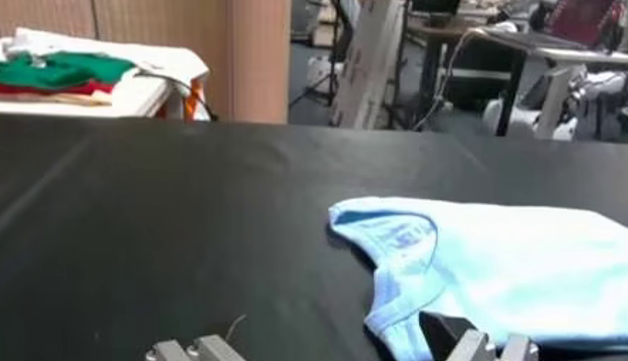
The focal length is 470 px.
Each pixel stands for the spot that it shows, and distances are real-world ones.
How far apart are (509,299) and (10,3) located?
6.731ft

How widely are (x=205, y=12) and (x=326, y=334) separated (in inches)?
69.15

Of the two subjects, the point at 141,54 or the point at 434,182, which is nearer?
the point at 434,182

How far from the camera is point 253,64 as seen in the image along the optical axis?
69.66 inches

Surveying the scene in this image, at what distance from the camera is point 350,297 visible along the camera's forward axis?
0.360 m

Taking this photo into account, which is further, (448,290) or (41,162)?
(41,162)

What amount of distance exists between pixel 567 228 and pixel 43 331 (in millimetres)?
432

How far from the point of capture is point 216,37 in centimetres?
191.6

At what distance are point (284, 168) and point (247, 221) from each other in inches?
5.14

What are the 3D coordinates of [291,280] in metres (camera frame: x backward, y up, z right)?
(-0.374, -0.081, -0.018)

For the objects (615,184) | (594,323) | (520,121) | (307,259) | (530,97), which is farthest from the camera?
(530,97)

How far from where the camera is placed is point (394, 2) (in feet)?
7.931

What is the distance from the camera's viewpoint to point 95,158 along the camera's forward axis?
0.556 meters

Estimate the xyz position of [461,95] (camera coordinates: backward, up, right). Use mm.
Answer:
(-3992, 708, 1244)

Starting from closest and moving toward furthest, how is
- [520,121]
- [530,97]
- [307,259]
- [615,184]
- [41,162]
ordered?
[307,259] → [41,162] → [615,184] → [520,121] → [530,97]

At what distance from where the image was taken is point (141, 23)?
1.738 metres

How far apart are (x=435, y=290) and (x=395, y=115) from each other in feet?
7.284

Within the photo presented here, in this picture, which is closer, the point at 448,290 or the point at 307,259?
the point at 448,290

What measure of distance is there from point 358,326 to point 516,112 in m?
2.820

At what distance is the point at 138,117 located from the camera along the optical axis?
690 millimetres

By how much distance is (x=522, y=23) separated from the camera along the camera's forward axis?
2.810 meters

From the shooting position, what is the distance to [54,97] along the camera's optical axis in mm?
724

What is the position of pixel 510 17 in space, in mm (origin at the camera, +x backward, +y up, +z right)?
(-3078, 1047, 1274)
